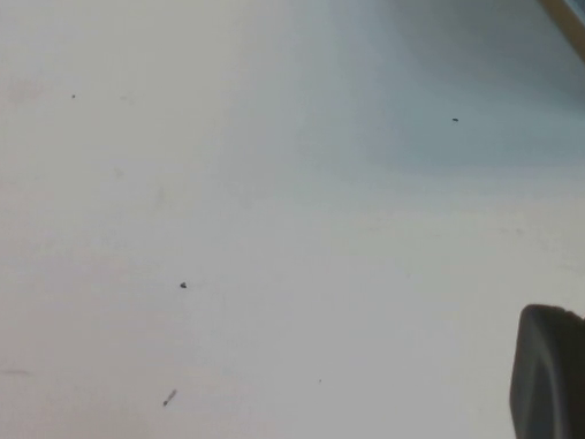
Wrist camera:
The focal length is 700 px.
point (x=577, y=118) camera range	35.7 cm.
measured depth of the barcode near (x=583, y=1)	38.6 cm.
point (x=259, y=322) camera depth	26.7 cm.
more distant of point (x=451, y=92) / point (x=555, y=207)	Point (x=451, y=92).
